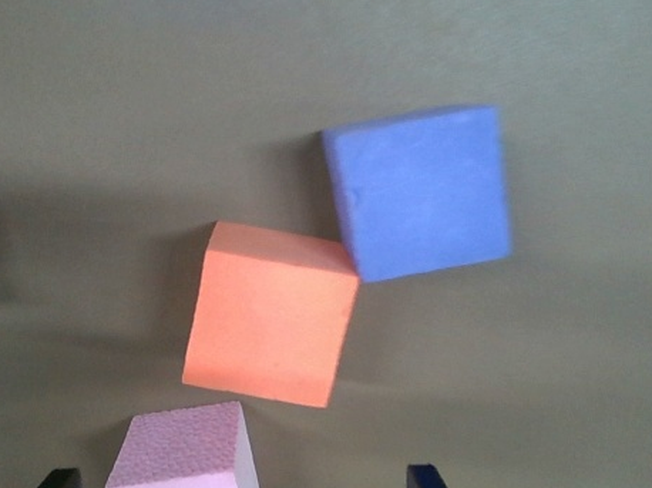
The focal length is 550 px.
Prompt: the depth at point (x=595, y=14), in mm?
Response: Around 262 mm.

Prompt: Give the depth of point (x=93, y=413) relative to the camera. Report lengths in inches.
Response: The camera is 11.2 in from point (x=93, y=413).

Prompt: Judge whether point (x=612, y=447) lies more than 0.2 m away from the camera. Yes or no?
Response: yes

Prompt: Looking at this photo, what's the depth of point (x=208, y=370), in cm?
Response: Its depth is about 22.0 cm.

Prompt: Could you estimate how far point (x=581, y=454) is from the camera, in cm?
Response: It's 32.0 cm away.

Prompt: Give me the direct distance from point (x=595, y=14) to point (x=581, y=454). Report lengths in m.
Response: Around 0.233 m.

